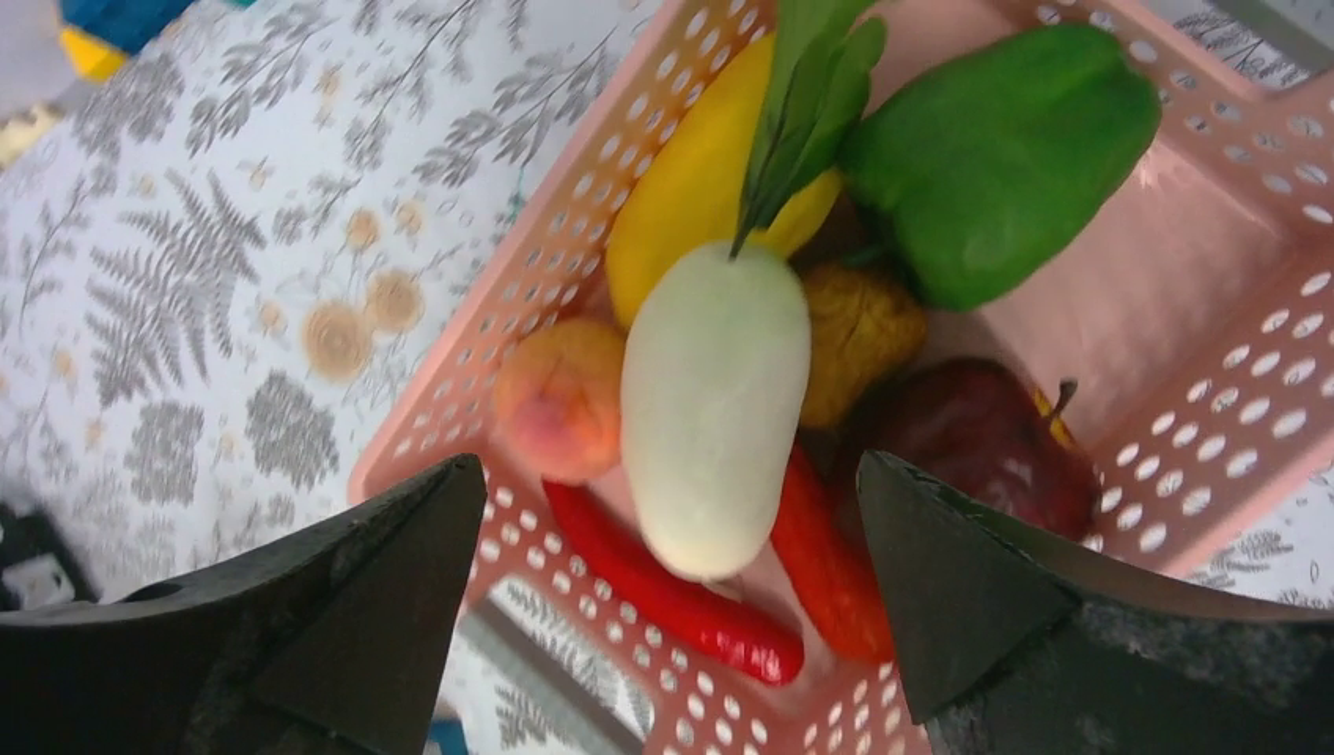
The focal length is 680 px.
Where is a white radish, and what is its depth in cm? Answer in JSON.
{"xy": [714, 373], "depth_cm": 19.5}
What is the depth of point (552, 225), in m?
0.22
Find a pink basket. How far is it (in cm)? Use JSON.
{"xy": [1174, 310], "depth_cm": 23.8}
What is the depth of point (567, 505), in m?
0.29
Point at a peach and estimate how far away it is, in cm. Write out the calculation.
Location: (557, 376)
Edge pixels: (553, 478), (561, 321)
Size in the image = √((561 - 553)² + (478 - 321)²) = 157 px
True size ≈ 5.8 cm
Distance from the camera = focal length × true size / size in the image = 680 × 5.8 / 157 = 25.1 cm
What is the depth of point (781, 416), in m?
0.20
